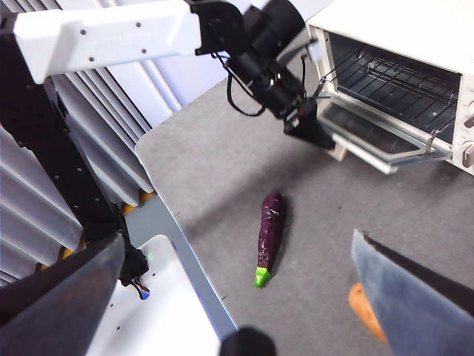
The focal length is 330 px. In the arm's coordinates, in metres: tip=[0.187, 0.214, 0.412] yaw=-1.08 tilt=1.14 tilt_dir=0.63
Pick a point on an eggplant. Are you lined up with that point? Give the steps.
Eggplant: pixel (268, 236)
Where the gripper would land if lowered straight down: below the picture
Error right in the picture ≈ -0.061 m
Error up in the picture ≈ 0.245 m
Picture right, in the arm's axes = (cos(yaw), sin(yaw)) = (cos(-1.08), sin(-1.08)) = (0.471, -0.882)
Picture up, in the arm's axes = (-sin(yaw), cos(yaw)) = (0.882, 0.471)
Move = error right × picture right + error up × picture up = -0.061 × (0.471, -0.882) + 0.245 × (0.882, 0.471) = (0.187, 0.169) m
Target = tip + move = (0.187, 0.214) + (0.187, 0.169) = (0.374, 0.383) m
Distance to move = √(0.187² + 0.169²) = 0.252 m
Lined up (within 0.02 m)? 0.252 ≥ 0.02, so no
